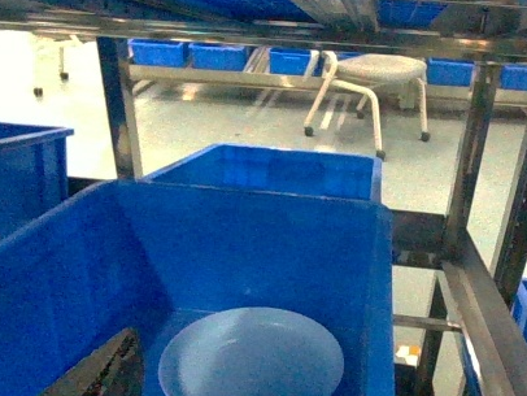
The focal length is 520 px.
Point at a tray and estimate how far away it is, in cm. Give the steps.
Location: (252, 368)
Edge pixels: (157, 371), (343, 371)
Size in pixels = 343 − 157 = 186 px
Actual size ≈ 18.4 cm
Depth = focal length × actual size ÷ size in pixels = 520 × 18.4 ÷ 186 = 51.4 cm
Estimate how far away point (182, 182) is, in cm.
83.3
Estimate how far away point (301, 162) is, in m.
1.031
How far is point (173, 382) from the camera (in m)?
0.511
